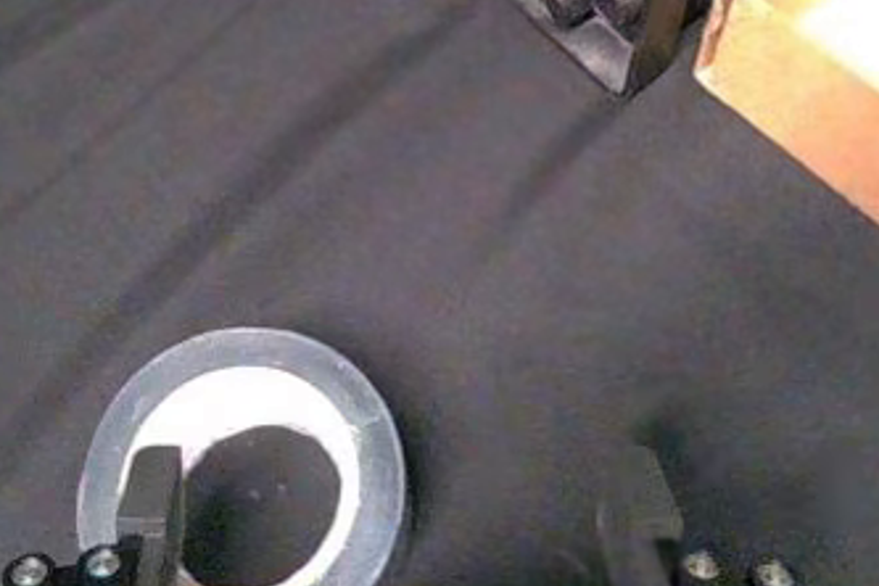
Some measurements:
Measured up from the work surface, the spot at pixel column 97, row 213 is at 0.0 centimetres.
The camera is 20.6 centimetres above the work surface.
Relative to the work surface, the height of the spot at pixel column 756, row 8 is 3.2 centimetres.
